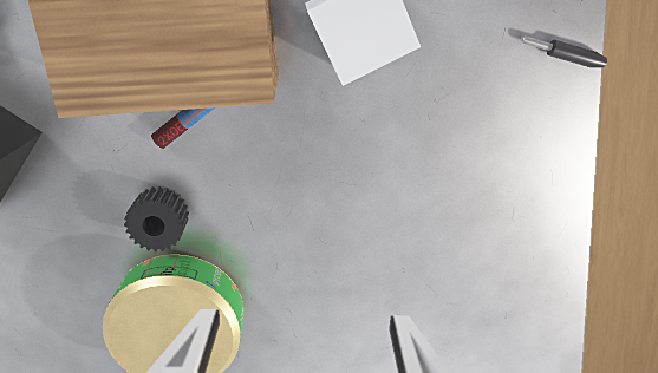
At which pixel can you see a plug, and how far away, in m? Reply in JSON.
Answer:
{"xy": [568, 52], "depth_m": 0.309}

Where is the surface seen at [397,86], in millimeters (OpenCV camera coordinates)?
(39, -57, 319)

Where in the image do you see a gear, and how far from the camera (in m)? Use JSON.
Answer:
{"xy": [152, 227], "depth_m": 0.331}

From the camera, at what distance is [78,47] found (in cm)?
23.7

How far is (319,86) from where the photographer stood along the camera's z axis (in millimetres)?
317

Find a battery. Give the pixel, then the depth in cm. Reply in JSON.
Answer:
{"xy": [178, 125], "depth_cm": 30.9}

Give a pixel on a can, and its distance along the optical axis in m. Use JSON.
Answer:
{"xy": [168, 308], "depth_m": 0.324}

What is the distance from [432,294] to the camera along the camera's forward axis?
372 millimetres

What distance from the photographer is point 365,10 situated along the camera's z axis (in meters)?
0.247

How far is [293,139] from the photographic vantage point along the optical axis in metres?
0.327

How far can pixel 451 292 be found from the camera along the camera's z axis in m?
0.373

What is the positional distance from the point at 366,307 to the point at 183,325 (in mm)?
123

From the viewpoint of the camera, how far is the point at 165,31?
23.7 cm

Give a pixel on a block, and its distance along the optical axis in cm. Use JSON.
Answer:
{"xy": [158, 48], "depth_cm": 23.9}

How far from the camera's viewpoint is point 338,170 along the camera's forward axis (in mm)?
336

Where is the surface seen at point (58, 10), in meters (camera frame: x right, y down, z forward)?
(-0.113, -0.073, 0.231)
